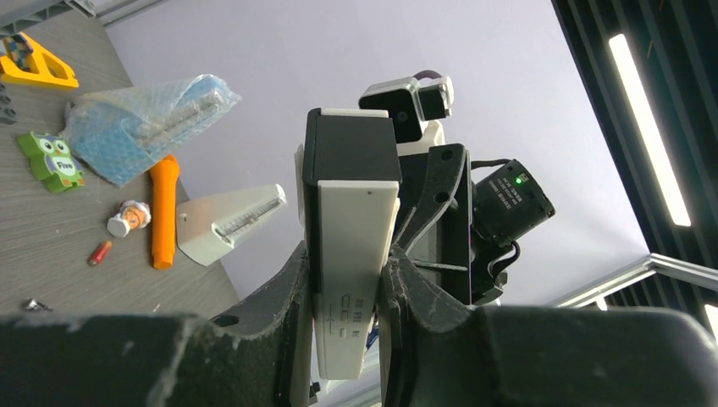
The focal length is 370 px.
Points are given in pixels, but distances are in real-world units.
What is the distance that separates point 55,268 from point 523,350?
1.604ft

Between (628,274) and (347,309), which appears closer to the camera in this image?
(347,309)

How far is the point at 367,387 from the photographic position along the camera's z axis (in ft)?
2.918

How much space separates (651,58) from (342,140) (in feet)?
8.414

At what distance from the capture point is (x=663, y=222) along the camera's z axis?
216.5 cm

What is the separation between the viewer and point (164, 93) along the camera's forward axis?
0.510 metres

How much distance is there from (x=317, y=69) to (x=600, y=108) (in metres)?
2.182

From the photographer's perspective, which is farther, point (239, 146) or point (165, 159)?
point (239, 146)

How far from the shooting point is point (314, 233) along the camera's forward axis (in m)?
0.100

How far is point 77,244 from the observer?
0.427 meters

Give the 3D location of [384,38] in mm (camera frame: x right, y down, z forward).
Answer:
(58, -371, 818)

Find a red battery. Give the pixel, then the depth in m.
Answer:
[100,252], 0.447 m

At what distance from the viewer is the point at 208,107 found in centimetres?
53.1

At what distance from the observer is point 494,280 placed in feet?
1.080

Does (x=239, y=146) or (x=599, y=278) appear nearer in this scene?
(x=239, y=146)

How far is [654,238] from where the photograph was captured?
223.9 centimetres

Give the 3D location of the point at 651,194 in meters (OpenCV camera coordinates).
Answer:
(1.757, -0.058, 2.173)

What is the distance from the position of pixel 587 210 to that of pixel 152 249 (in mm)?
931
